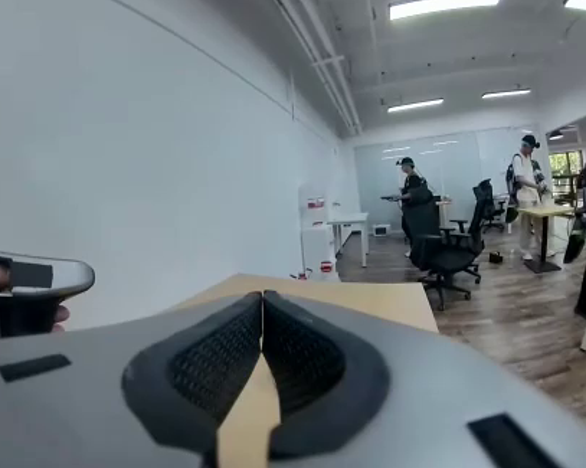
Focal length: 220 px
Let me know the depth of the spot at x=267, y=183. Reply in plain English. Around 163 cm.
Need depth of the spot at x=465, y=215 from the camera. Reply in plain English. 429 cm.
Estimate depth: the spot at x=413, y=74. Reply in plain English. About 348 cm from the camera.
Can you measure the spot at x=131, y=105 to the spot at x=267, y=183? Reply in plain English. I get 112 cm.
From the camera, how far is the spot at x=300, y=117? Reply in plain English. Maybe 235 cm.
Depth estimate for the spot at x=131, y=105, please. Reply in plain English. About 61 cm from the camera.
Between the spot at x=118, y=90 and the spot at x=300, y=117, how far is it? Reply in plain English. My estimate is 214 cm.
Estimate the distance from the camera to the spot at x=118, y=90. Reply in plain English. The depth is 54 cm.
